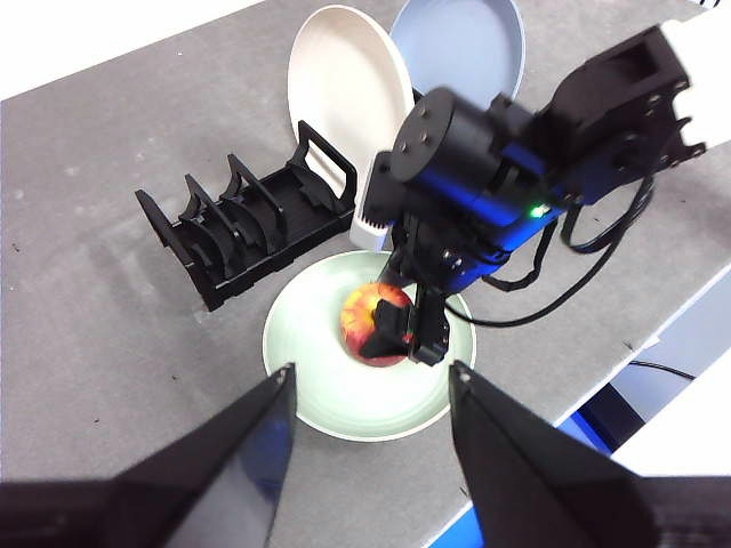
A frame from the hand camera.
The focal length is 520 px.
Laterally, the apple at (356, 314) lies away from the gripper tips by 0.6 in to the left.
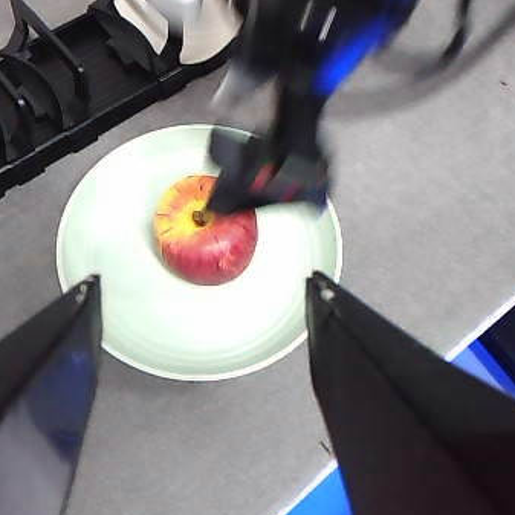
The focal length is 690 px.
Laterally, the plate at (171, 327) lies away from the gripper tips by 0.9 in to the left.
